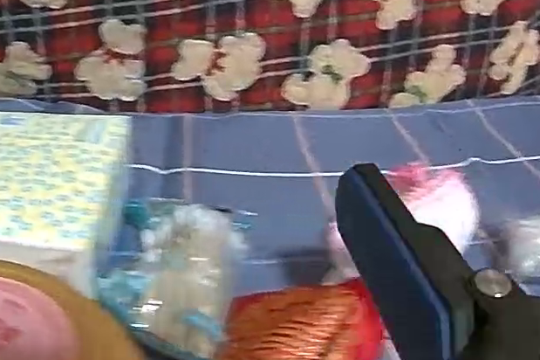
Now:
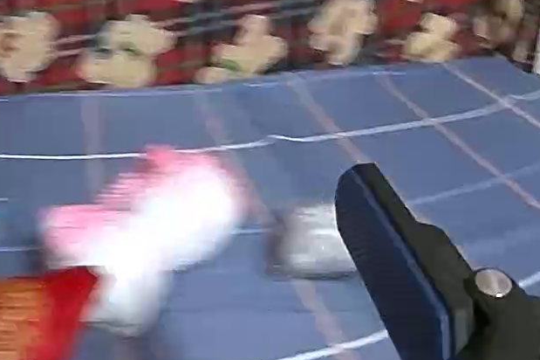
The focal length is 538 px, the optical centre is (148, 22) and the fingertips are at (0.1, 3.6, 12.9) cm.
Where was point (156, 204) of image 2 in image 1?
[424, 217]
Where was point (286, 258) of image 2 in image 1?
[516, 265]
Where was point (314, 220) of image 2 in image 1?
[535, 231]
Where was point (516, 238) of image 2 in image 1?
out of view
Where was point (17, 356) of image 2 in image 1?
out of view
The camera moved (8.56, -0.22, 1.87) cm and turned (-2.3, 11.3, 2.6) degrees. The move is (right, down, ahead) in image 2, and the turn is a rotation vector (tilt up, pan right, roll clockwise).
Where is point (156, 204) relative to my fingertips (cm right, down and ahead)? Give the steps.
Same point in image 1: (424, 217)
Lens distortion: too large to triangulate
Depth by eye ≈ 22.9 cm
Right of the camera ≈ 0.4 cm
Down from the camera ≈ 8.1 cm
From the fingertips = (right, down, depth) - fingertips = (0.4, 8.1, 22.9) - (0.1, 3.6, 12.9) = (0.3, 4.5, 10.0) cm
Between the fingers? no
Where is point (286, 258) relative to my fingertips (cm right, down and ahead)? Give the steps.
Same point in image 1: (516, 265)
Lens distortion: too large to triangulate
Depth by eye ≈ 23.9 cm
Right of the camera ≈ 6.7 cm
Down from the camera ≈ 11.5 cm
From the fingertips = (right, down, depth) - fingertips = (6.7, 11.5, 23.9) - (0.1, 3.6, 12.9) = (6.6, 7.9, 11.0) cm
Between the fingers? no
